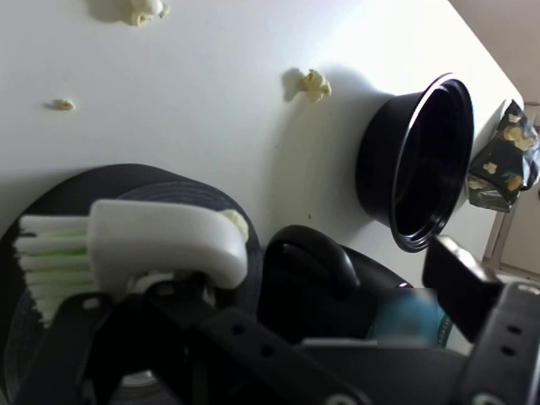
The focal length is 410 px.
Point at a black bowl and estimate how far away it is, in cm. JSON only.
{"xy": [417, 142], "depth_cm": 46.4}
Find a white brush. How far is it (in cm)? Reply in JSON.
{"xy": [59, 266], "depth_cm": 13.1}
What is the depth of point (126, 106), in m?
0.227
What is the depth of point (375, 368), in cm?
8.8
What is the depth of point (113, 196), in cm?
19.2
